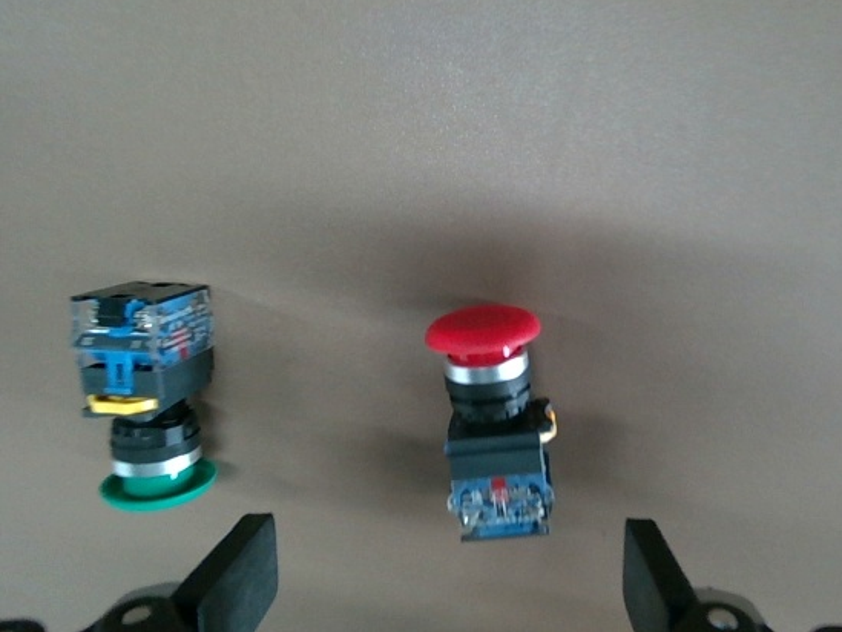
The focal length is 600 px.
Where do I need to move, side to side and up and down, to be pointing at the red cap? [centimetres] A rough figure will do.

1 to the right, then 5 up

